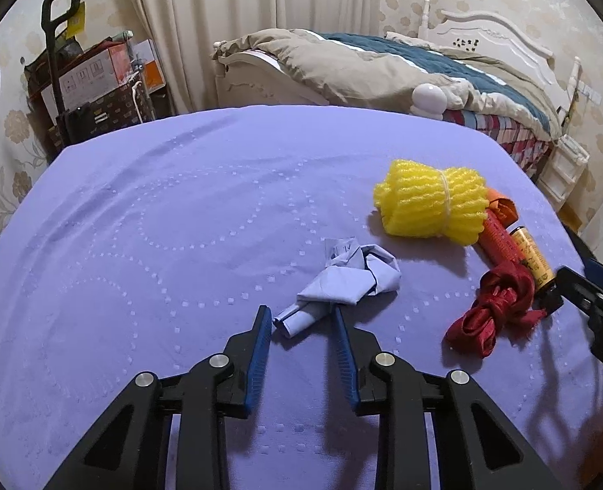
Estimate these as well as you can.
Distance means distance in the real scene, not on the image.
### Measure how far the spot at column 453, row 61 and the spot at column 432, row 121 are from each other. Reply in plain English.
The real-world distance between the spot at column 453, row 61 and the spot at column 432, row 121 is approximately 143.1 cm.

### Estimate depth: the spot at column 174, row 169. Reply in plain English.
Measured from the camera, the spot at column 174, row 169 is 21.8 cm away.

### The spot at column 379, row 223 and the spot at column 453, row 61: which is further from the camera? Reply in plain English.
When the spot at column 379, row 223 and the spot at column 453, row 61 are compared by camera distance, the farther is the spot at column 453, row 61.

### Depth reading at the spot at column 432, row 121? Reply in plain English.
The camera sees the spot at column 432, row 121 at a depth of 30.1 cm.

### Guess how far the spot at column 218, row 40 is from the lens. Reply in plain English.
The distance between the lens and the spot at column 218, row 40 is 124.0 cm.

### Kindly provide the distance between the spot at column 218, row 40 and the spot at column 379, row 223. Reply in plain English.
Going straight from the spot at column 218, row 40 to the spot at column 379, row 223 covers 186.8 cm.

### So how far away from us is the spot at column 375, row 60 in this picture? Reply in plain English.
The z-distance from the camera to the spot at column 375, row 60 is 44.4 cm.

### what depth is the spot at column 279, row 350 at
Reply in plain English.
From the viewpoint of this photo, the spot at column 279, row 350 is 11.6 cm away.

